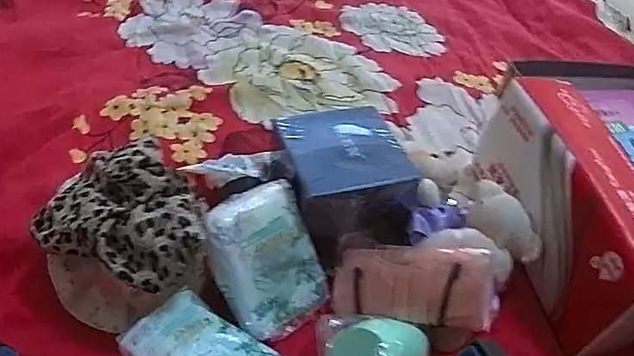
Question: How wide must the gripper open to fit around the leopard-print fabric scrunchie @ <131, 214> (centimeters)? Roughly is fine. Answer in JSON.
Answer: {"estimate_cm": 7}

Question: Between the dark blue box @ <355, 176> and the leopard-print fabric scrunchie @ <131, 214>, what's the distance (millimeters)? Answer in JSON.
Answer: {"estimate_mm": 129}

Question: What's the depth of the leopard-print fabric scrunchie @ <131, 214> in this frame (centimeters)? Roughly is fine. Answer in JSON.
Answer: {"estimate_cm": 26}

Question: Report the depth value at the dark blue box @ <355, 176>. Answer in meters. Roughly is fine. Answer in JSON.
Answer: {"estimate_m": 0.30}

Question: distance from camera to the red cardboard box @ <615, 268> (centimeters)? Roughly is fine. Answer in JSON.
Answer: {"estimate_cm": 24}

